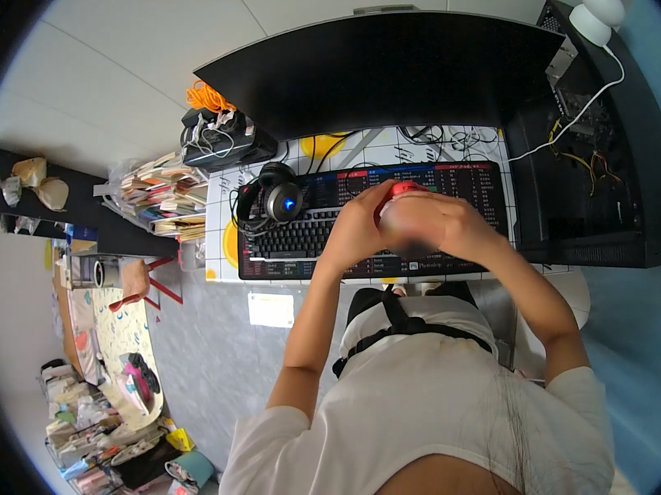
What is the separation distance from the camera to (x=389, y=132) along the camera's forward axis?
632mm

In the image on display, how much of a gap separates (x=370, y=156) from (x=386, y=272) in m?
0.307

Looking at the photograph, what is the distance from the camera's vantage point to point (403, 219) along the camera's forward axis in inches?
11.99

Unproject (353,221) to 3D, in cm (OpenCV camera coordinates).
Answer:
(2.8, -3.2, 31.3)

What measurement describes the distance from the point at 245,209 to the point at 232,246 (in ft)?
0.454

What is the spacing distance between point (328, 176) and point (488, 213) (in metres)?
0.434

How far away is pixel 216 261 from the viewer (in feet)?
2.632

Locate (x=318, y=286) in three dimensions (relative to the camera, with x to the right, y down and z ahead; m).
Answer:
(-0.016, 0.051, 0.339)

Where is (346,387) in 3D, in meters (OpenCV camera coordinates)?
(0.014, 0.156, 0.253)

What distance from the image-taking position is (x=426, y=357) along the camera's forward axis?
27.6cm

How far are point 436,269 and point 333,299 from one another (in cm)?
34.3

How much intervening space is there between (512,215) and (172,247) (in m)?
2.192

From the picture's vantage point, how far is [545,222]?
0.387m

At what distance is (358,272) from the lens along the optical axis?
0.641 meters

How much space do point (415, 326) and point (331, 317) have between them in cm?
13.0

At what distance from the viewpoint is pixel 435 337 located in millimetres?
332

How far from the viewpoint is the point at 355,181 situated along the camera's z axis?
64.8 cm

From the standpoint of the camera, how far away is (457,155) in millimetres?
566
